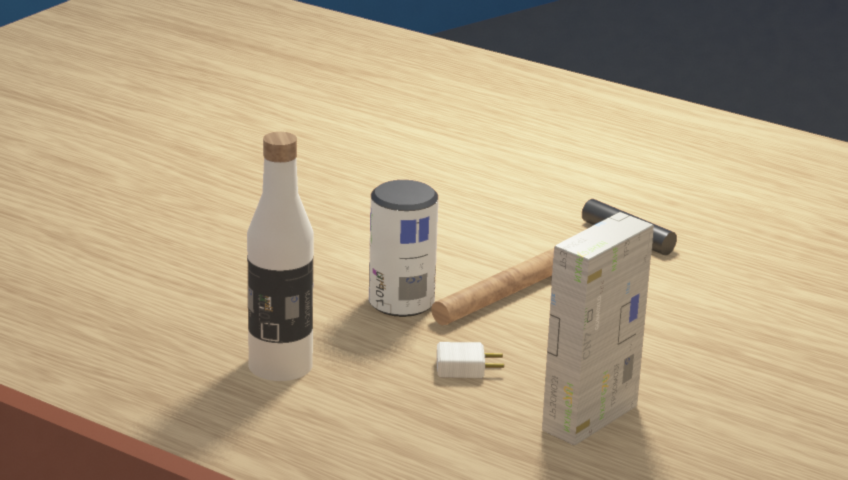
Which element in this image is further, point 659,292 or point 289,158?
point 659,292

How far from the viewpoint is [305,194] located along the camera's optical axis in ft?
7.144

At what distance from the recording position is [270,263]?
1.759 meters

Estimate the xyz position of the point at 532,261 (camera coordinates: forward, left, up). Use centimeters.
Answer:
(199.1, -11.0, -2.2)

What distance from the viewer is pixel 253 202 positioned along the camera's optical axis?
215.5 centimetres

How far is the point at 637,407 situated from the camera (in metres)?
1.790

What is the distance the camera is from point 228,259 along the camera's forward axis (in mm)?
2030

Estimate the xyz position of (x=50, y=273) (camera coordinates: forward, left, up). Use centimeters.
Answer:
(199.0, 37.9, -3.4)

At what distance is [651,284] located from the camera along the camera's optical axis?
2.009 metres

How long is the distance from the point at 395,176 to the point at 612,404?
0.559 metres

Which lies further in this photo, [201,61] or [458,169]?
[201,61]

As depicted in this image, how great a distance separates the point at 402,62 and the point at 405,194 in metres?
0.677

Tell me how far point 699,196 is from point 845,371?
396mm

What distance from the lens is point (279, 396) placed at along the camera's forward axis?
178.8 cm

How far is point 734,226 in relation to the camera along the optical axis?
84.16 inches

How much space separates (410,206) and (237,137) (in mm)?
492

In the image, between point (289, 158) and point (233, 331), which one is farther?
point (233, 331)

